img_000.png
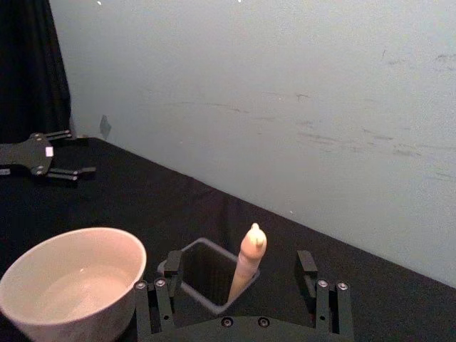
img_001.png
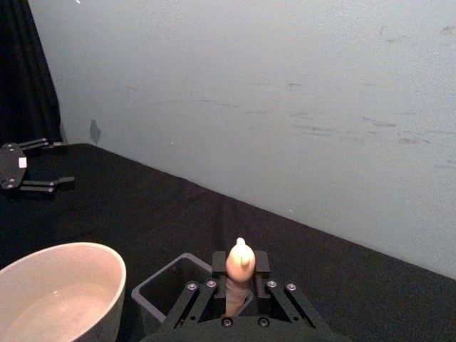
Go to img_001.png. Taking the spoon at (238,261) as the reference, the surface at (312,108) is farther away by 9.9 inches.
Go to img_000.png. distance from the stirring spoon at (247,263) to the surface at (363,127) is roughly 11.7 inches
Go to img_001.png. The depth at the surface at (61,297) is 11.8 inches.
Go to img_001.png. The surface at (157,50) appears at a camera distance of 21.5 inches.
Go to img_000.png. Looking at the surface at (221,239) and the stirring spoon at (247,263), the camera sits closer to the stirring spoon at (247,263).
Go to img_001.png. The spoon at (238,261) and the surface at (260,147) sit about 13.6 inches from each other.
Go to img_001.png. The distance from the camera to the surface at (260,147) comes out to 18.6 inches.
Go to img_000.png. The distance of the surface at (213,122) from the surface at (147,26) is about 10.3 inches.
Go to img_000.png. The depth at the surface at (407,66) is 13.4 inches.
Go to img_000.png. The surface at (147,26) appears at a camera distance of 23.8 inches.
